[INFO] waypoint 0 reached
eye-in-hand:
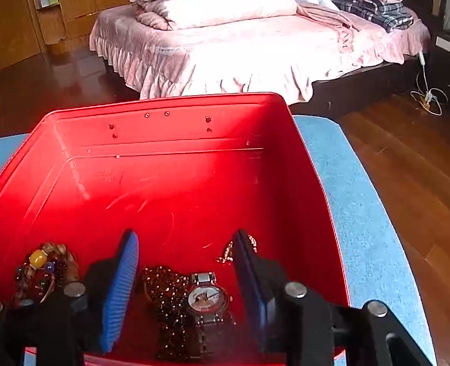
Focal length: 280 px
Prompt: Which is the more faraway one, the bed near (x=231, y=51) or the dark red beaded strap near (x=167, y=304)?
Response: The bed

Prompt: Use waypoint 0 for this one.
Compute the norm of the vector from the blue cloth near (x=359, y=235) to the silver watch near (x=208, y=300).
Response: 14.0 centimetres

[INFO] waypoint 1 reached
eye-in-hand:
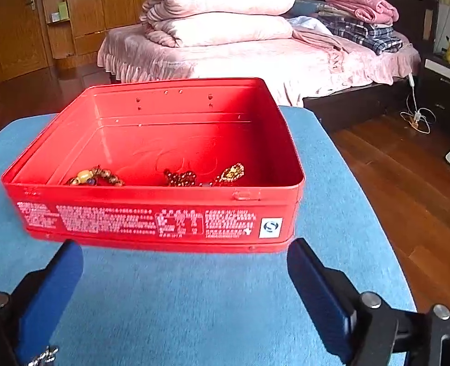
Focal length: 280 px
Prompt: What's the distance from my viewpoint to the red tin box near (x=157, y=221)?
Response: 20.1 centimetres

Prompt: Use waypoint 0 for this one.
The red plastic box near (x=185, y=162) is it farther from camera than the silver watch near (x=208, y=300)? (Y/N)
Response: Y

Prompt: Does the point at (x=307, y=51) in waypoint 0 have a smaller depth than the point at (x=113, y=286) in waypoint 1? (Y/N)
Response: N

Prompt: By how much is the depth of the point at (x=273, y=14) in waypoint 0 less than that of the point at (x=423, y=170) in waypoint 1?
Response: 16.1 centimetres

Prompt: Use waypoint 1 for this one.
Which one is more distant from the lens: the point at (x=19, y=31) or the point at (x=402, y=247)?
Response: The point at (x=19, y=31)

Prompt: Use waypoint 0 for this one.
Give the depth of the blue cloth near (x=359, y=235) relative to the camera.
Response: 22.3 centimetres

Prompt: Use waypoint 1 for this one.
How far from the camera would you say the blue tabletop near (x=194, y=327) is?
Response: 17.2 centimetres

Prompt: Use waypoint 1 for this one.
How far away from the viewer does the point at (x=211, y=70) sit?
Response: 91.7 centimetres

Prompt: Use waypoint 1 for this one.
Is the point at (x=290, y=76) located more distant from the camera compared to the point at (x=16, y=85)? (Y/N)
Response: N

